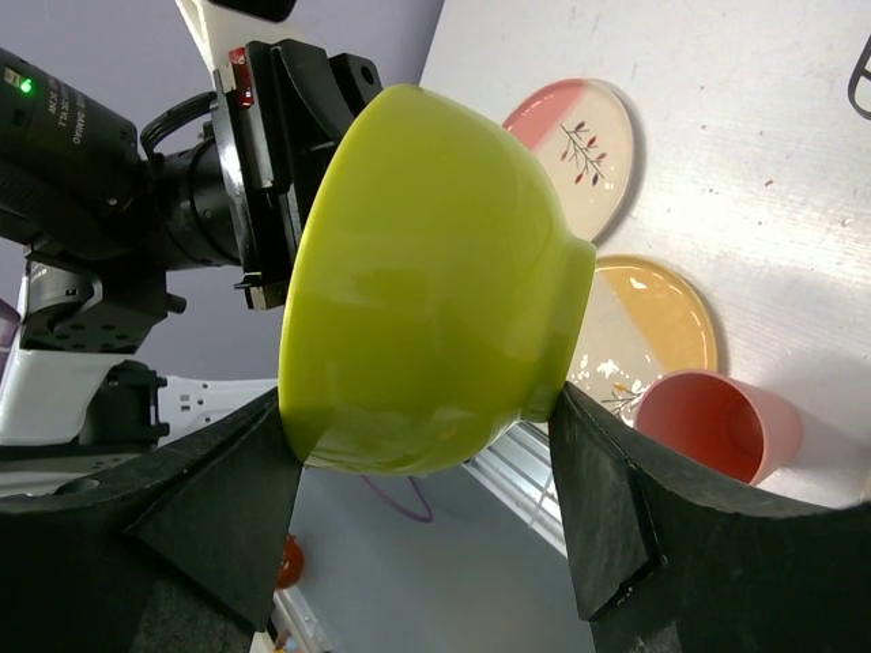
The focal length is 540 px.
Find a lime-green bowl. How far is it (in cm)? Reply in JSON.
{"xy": [442, 275], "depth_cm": 10.9}
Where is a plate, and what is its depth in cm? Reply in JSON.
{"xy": [573, 123], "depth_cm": 59.1}
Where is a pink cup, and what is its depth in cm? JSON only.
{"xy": [739, 429], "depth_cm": 42.3}
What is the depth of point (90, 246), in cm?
24.1
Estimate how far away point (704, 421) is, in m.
0.407
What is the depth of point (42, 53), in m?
0.579
